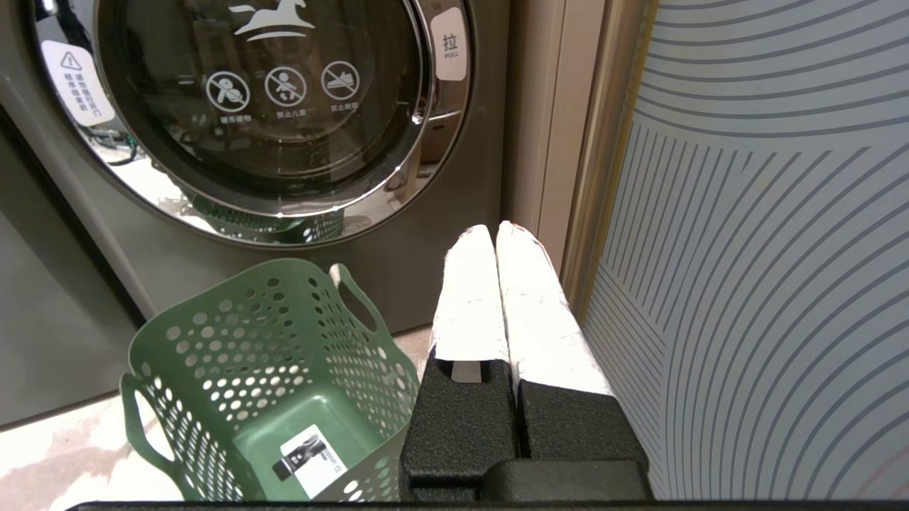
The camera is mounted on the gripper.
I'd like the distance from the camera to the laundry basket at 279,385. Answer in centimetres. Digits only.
82.7

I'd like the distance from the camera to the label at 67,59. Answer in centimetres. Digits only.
52.6

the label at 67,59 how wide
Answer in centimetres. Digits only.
5.1

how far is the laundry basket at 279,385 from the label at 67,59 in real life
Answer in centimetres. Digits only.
56.2

